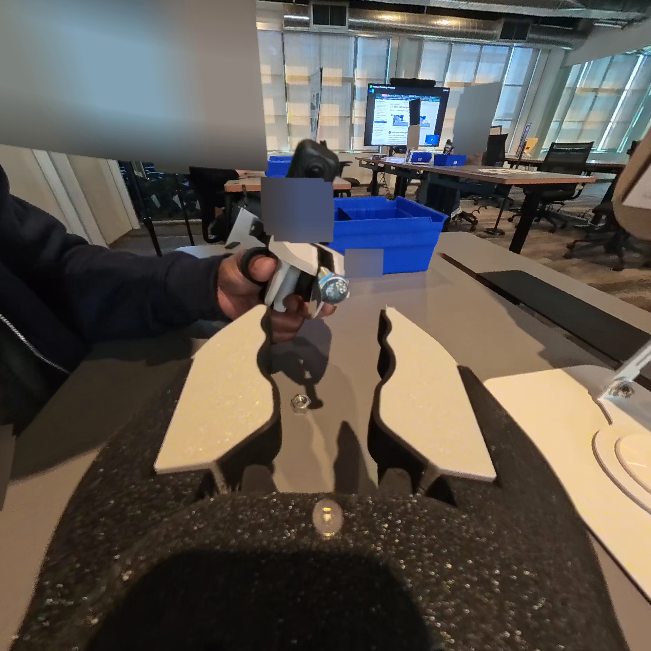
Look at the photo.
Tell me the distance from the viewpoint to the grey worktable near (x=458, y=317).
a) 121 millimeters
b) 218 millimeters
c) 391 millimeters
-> c
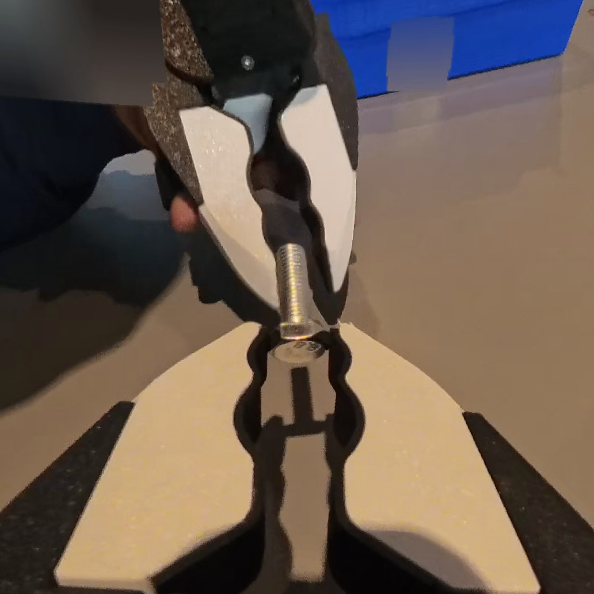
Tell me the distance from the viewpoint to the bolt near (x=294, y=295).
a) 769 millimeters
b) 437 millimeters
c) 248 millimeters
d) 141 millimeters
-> d
